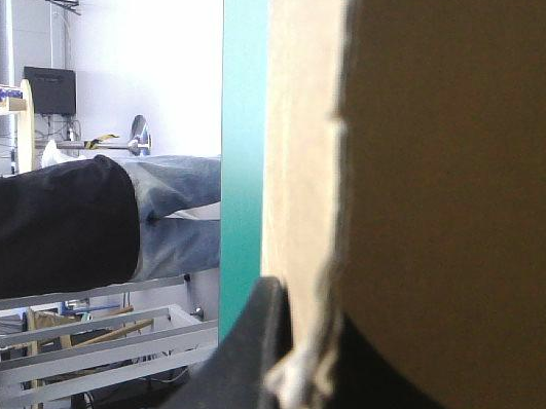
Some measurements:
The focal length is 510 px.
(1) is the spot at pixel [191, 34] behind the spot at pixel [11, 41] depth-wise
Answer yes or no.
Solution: no
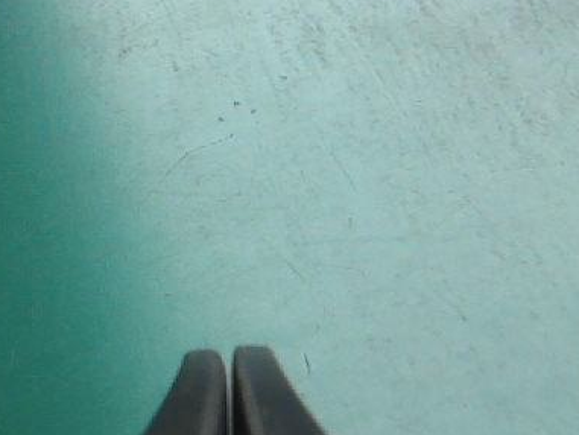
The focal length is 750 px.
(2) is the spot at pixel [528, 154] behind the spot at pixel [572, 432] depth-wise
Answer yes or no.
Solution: yes
